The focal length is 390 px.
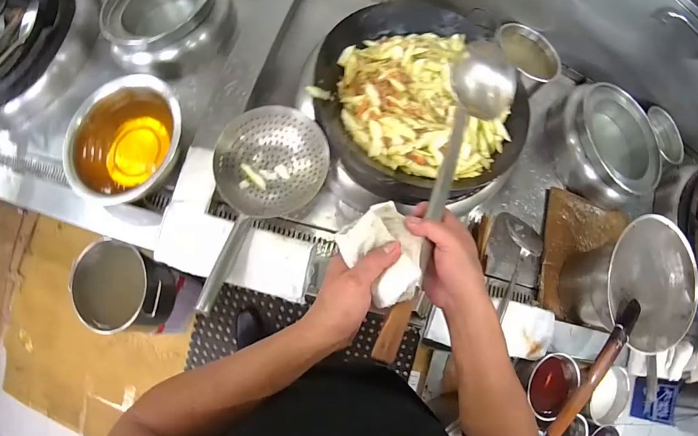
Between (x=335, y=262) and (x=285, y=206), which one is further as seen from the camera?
(x=285, y=206)

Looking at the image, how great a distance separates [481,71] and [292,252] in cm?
48.0

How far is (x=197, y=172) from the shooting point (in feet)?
2.490

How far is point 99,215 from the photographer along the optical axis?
2.271ft

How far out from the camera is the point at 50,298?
1325 millimetres

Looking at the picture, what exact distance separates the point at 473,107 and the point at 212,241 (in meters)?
0.544

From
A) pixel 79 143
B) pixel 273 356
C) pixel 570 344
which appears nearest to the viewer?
pixel 273 356

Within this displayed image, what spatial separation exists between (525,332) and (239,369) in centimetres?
64.6

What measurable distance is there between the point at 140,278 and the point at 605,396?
1335 mm

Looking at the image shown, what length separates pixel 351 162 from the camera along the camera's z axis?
0.694 metres

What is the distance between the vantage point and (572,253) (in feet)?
2.922

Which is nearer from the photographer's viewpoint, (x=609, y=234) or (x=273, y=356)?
(x=273, y=356)

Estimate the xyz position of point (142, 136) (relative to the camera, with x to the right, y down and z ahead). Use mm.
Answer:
(-474, -197, 783)

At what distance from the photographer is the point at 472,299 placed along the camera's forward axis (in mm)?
419

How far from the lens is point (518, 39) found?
3.005ft

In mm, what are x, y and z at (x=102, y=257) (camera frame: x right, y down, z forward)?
(-713, 100, 943)

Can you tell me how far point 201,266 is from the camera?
72.9cm

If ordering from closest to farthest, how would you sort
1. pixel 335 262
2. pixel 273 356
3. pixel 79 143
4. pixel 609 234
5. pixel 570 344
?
pixel 273 356 → pixel 335 262 → pixel 79 143 → pixel 570 344 → pixel 609 234

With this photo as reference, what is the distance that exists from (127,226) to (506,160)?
779 mm

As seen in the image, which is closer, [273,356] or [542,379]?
[273,356]

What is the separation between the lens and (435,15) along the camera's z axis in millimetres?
828

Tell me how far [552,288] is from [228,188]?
0.803 meters

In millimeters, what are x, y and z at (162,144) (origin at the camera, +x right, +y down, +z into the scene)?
(-431, -179, 806)
